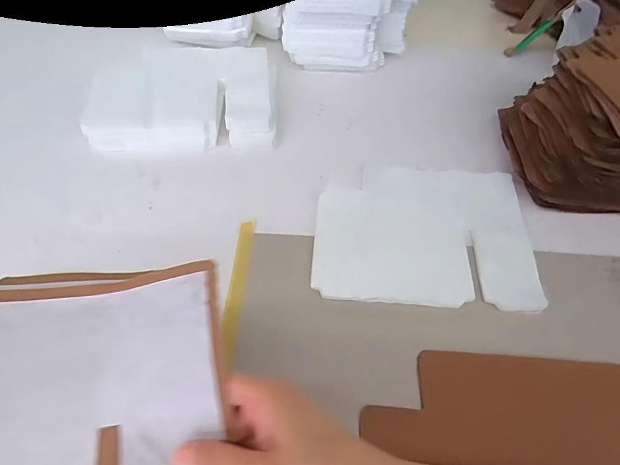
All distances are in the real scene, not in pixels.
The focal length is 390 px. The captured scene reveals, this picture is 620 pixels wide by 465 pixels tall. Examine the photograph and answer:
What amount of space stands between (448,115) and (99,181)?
19.17 inches

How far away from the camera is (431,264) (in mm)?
412

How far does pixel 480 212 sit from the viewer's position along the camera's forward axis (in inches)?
17.79

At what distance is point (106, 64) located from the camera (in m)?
0.553

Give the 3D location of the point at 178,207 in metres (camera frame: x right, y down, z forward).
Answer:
(-0.154, -0.029, 0.454)

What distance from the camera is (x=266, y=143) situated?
0.504 metres

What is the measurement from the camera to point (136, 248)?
415 mm

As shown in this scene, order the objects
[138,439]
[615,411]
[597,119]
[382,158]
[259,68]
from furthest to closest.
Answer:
1. [259,68]
2. [382,158]
3. [597,119]
4. [615,411]
5. [138,439]

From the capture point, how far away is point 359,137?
1.728 ft

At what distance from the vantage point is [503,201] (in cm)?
46.0

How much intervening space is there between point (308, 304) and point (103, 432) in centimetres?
20.0

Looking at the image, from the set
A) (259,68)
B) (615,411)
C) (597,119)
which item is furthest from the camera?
(259,68)

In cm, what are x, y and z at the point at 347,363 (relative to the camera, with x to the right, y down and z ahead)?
(3.5, 12.1, 35.9)

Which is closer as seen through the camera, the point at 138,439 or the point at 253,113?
the point at 138,439

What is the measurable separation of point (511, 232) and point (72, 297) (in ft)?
1.404

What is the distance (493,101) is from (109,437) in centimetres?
62.8

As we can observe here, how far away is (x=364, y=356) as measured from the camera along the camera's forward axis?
36.0cm

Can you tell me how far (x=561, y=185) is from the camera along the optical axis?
1.407 feet

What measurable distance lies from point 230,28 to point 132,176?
288mm

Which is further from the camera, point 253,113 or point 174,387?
point 253,113

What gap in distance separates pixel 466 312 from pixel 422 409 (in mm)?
107

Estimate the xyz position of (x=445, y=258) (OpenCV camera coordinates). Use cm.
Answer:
(14.5, 2.8, 41.5)

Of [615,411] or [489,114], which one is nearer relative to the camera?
[615,411]
